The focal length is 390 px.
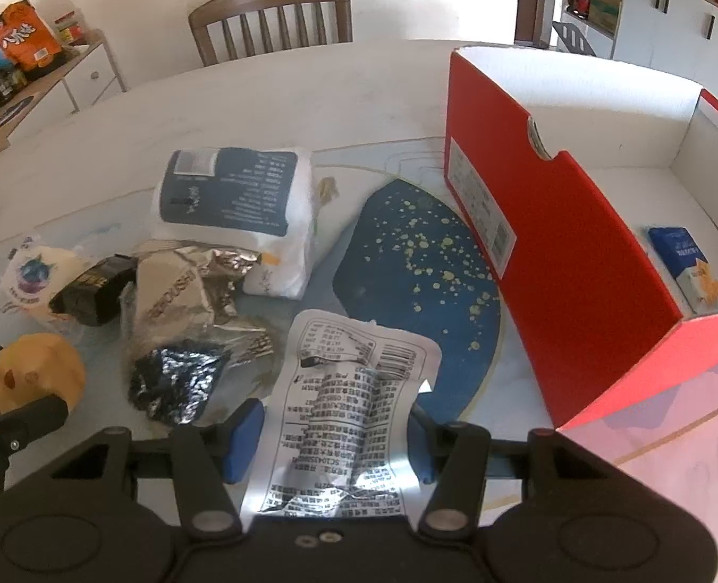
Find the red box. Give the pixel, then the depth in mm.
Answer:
(542,249), 174 mm

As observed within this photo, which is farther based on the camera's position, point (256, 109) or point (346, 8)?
point (346, 8)

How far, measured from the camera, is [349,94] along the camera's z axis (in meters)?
0.395

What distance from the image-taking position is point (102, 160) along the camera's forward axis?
14.55 inches

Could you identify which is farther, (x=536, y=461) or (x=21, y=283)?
(x=21, y=283)

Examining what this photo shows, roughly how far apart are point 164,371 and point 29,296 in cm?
14.7

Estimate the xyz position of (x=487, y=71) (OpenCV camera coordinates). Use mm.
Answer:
(87, -146, 225)

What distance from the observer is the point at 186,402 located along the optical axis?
17.8 centimetres

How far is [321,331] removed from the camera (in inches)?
6.31

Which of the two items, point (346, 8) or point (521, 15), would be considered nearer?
point (346, 8)

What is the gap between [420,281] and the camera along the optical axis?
0.241 m

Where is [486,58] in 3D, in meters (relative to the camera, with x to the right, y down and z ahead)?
(0.085, -0.153, 0.217)

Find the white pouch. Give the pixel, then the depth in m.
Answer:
[346,419], 0.130 m

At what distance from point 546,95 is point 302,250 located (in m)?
0.212

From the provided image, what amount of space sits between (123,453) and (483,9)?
4.568 ft

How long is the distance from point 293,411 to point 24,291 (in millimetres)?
234

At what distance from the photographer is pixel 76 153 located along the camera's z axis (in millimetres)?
396

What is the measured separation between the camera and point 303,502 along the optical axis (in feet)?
0.373

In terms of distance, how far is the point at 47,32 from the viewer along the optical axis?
60.5 centimetres
